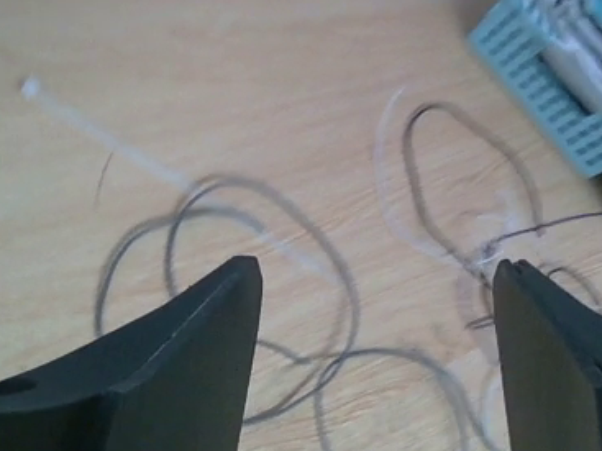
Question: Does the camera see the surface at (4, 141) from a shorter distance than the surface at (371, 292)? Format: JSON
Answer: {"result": true}

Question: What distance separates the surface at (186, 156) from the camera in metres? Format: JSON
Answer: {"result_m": 0.444}

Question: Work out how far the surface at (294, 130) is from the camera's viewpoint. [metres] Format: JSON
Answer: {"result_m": 0.492}

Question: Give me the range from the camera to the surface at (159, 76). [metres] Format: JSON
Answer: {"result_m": 0.459}

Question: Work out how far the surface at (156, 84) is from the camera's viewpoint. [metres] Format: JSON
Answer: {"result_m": 0.455}

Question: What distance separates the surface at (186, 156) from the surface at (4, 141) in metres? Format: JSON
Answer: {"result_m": 0.108}

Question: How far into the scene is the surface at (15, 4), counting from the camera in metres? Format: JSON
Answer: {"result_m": 0.431}

